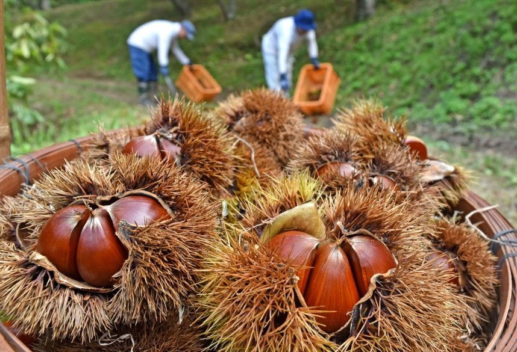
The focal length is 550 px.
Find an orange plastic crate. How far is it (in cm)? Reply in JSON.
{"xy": [316, 89], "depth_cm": 449.2}
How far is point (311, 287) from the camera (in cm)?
144.3
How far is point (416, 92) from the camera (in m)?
4.674
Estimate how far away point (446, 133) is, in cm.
404.0
